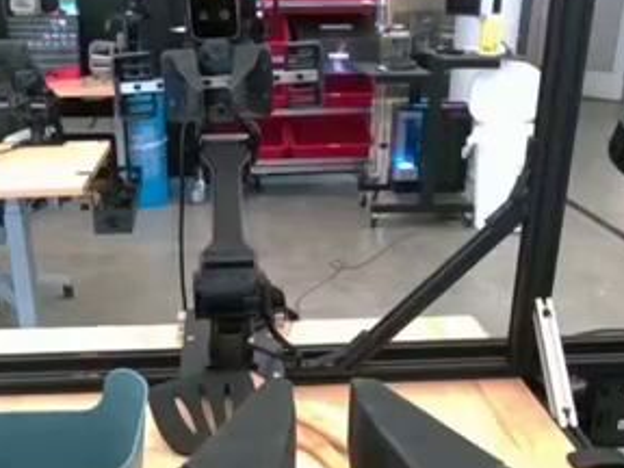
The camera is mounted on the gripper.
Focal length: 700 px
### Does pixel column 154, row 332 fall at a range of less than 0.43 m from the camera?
no

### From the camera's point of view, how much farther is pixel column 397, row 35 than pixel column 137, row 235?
around 0.6 m

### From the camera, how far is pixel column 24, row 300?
around 2.4 m

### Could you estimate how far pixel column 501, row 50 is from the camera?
around 4.2 m

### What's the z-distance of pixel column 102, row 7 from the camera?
around 4.9 m

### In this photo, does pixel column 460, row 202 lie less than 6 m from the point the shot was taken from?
yes

